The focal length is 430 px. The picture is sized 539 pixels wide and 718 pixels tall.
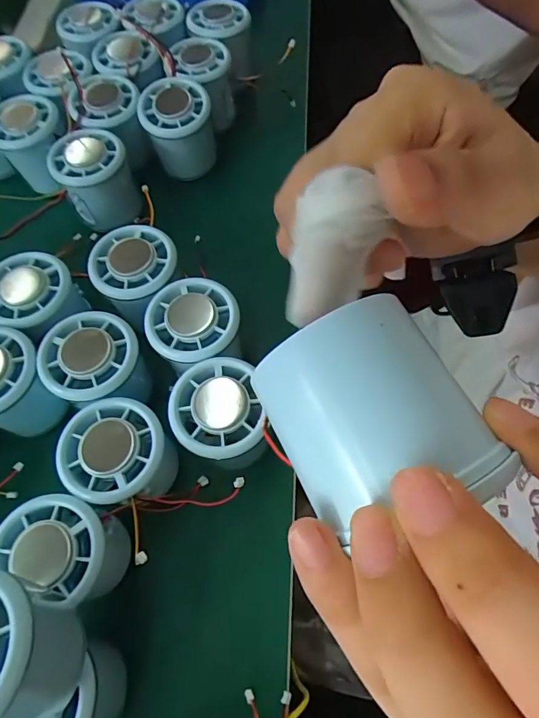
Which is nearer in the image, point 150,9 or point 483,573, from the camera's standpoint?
point 483,573

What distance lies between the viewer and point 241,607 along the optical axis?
0.824 feet

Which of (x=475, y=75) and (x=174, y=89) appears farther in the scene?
(x=475, y=75)

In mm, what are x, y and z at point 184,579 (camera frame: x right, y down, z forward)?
(-51, 131, 258)

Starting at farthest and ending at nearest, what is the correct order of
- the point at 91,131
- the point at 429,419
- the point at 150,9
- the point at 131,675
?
the point at 150,9 > the point at 91,131 > the point at 131,675 > the point at 429,419

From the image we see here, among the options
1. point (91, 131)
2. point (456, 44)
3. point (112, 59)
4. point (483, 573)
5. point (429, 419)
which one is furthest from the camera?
point (456, 44)

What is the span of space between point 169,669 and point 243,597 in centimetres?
5.3

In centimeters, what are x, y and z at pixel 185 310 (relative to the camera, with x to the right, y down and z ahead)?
(-5.1, -3.0, 26.4)

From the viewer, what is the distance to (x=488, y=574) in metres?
0.072

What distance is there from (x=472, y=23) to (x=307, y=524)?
0.721 metres

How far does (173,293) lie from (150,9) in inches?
13.00

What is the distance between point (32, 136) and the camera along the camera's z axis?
33.8 centimetres

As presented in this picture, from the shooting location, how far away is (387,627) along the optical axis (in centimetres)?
7.7

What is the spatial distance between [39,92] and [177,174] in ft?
0.429

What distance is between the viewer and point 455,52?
0.582 m

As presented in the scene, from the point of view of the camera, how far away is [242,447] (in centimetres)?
23.2

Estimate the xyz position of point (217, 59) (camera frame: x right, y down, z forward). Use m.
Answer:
(-0.045, -0.260, 0.377)

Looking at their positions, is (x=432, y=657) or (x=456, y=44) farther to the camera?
(x=456, y=44)

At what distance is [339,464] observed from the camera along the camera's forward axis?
107 mm

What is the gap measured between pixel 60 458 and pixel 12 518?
0.116ft

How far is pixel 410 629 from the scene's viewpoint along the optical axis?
0.250 feet

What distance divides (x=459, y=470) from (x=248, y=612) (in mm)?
203

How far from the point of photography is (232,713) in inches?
8.92
